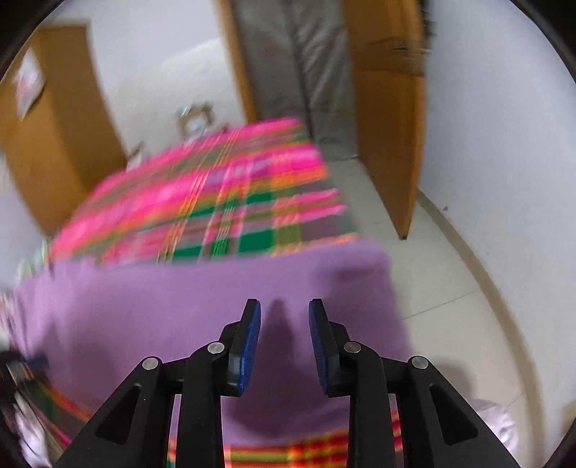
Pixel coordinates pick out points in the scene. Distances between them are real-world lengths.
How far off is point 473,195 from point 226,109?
1.50 m

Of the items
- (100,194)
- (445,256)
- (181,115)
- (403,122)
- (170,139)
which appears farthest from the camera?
(170,139)

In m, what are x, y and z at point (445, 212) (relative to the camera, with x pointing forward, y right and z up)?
(1.009, 0.895, 0.195)

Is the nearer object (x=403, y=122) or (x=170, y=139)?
(x=403, y=122)

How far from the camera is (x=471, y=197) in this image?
0.76 m

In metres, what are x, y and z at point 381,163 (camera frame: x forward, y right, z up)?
(1.213, 0.581, 0.509)

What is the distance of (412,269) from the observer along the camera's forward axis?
3.136ft

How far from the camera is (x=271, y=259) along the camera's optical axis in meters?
0.17

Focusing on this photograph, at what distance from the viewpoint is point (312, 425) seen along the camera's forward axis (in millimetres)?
97

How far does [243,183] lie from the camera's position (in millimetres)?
302

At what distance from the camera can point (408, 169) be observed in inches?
33.13

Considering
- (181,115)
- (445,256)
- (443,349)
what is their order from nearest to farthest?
(443,349) < (445,256) < (181,115)

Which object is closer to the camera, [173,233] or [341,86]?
[173,233]

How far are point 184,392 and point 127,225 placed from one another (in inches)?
13.51

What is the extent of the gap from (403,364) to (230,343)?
7.0cm

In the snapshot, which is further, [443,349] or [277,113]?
[277,113]

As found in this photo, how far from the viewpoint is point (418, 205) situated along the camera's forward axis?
1260 mm

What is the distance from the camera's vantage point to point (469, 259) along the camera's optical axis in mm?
849

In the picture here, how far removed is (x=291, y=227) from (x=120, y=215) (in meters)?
0.35

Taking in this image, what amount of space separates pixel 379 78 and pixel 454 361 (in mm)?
1371

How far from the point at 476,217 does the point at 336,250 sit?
104.2 cm

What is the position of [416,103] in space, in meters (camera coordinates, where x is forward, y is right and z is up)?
(0.596, 0.485, 0.537)

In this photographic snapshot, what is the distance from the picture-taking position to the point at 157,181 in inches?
15.87
